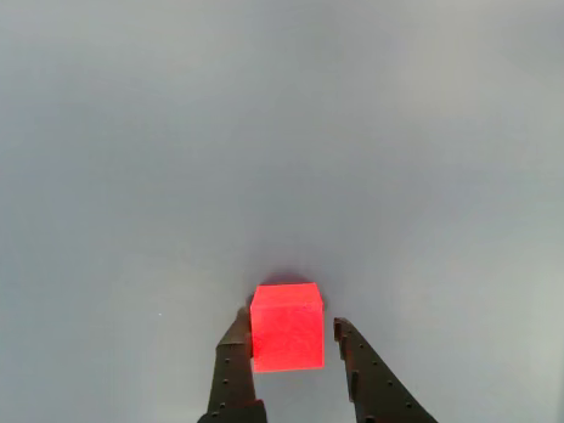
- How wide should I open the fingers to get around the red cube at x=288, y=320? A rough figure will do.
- 3 centimeters
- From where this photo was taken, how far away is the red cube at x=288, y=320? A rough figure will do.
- 13 centimeters
